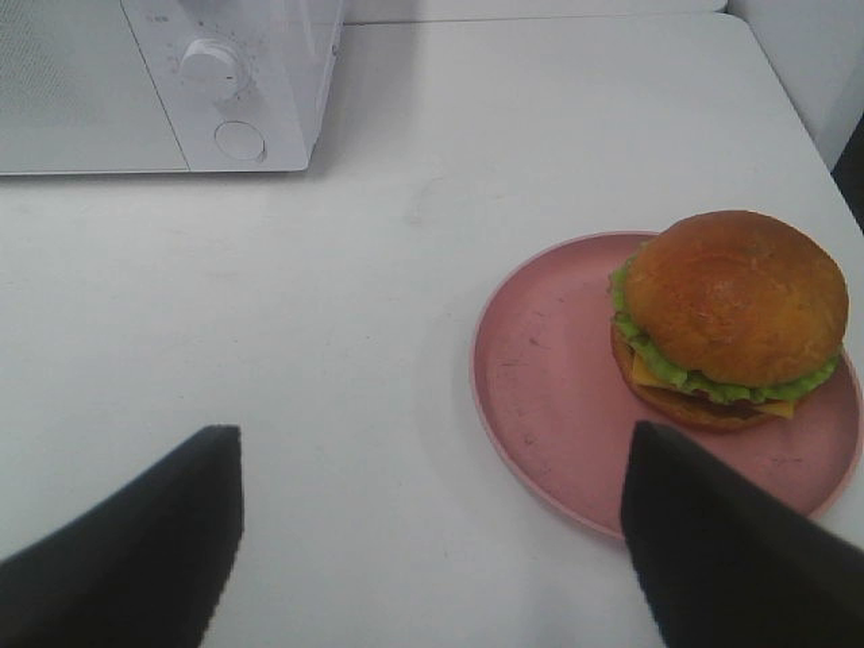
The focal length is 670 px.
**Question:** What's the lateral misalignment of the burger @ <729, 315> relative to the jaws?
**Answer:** Close to 140 millimeters to the right.

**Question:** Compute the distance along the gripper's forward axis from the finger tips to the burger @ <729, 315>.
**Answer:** Around 183 millimeters to go.

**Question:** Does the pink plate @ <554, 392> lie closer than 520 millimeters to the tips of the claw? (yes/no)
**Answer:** yes

